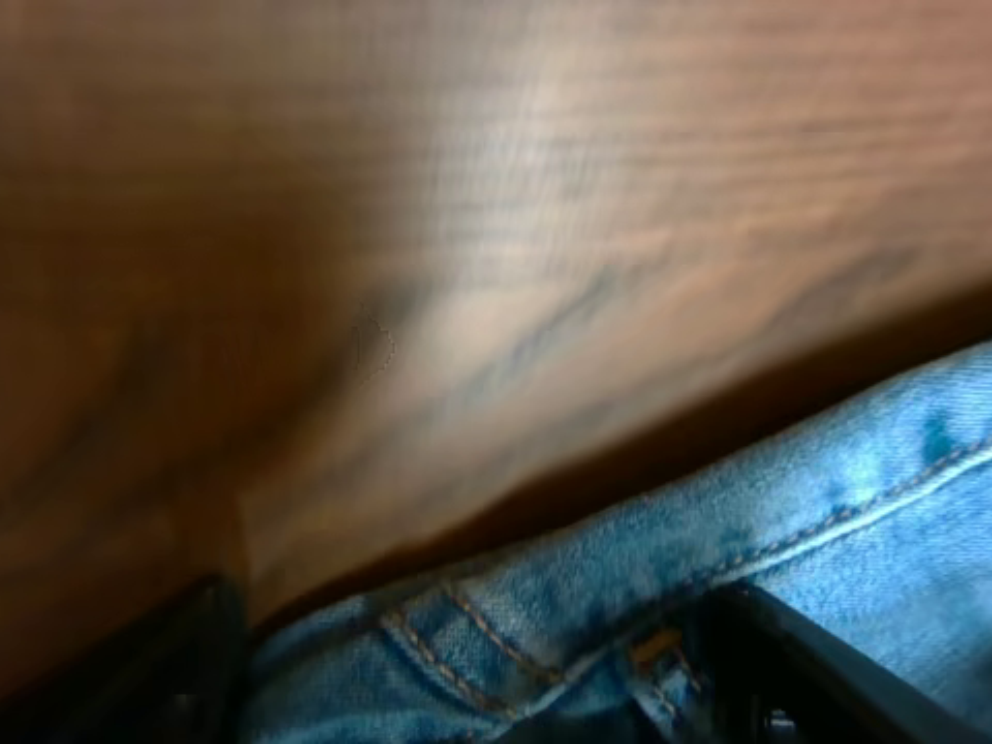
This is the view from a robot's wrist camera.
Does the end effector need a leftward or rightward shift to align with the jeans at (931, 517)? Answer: right
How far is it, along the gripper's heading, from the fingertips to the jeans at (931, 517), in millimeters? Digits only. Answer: 16
